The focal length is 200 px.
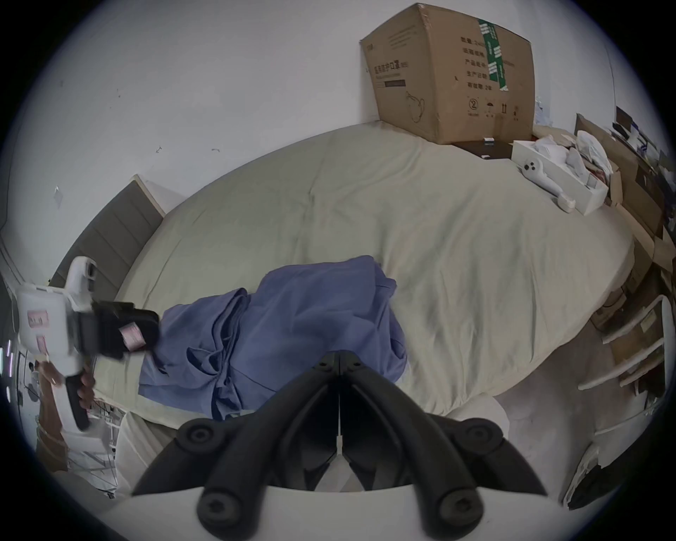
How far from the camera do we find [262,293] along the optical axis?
25.9 cm

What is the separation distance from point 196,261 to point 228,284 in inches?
7.23

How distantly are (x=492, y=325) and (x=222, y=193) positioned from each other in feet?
3.000

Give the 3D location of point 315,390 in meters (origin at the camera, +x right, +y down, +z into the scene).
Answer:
(-0.009, 0.048, 0.071)

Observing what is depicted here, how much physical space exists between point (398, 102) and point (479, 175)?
1.862 ft

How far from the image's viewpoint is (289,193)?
0.476 m

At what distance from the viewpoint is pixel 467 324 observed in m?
0.180

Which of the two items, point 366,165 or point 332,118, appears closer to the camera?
point 366,165

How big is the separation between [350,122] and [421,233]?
0.988m

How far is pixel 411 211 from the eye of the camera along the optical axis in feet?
1.034

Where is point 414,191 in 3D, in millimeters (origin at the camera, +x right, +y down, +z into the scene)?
(149, -155, 351)

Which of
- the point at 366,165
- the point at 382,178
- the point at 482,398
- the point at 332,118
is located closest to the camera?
the point at 482,398

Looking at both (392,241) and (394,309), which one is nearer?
(394,309)

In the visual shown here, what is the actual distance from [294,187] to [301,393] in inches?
20.28

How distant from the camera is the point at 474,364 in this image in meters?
0.154

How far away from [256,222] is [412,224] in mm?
336

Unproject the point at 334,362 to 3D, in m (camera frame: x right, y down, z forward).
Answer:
(-0.002, 0.045, 0.093)

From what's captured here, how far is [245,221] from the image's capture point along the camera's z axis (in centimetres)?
44.9

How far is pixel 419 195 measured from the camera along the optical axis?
1.114 ft

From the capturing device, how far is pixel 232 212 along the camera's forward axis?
0.513 m

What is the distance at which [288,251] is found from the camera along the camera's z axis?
0.328 m

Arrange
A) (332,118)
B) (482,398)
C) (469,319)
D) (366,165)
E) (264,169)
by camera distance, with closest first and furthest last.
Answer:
(482,398)
(469,319)
(366,165)
(264,169)
(332,118)

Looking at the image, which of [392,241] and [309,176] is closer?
[392,241]
